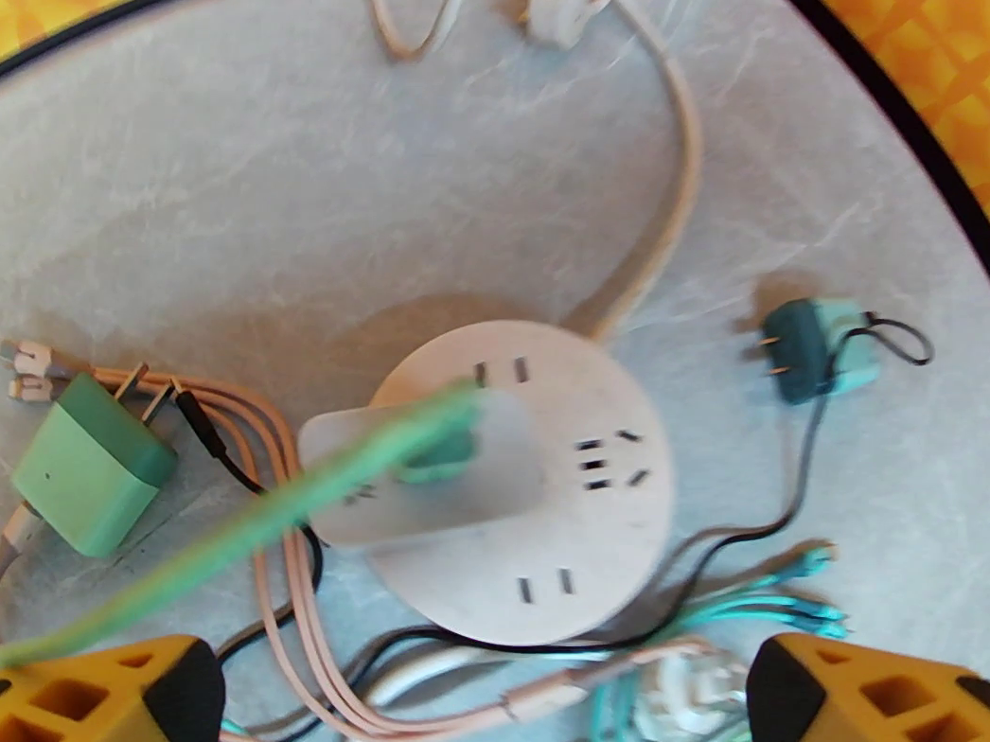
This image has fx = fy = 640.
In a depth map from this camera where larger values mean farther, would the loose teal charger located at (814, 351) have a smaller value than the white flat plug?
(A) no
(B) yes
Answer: A
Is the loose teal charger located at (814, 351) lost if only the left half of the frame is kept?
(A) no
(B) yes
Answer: B
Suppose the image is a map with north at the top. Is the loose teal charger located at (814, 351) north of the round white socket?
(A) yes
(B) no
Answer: A
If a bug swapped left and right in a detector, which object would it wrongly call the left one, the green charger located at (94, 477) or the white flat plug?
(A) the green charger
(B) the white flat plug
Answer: B
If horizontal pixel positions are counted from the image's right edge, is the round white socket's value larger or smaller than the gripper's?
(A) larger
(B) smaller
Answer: B
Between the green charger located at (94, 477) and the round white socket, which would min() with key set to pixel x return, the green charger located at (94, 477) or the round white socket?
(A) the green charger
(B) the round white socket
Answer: A
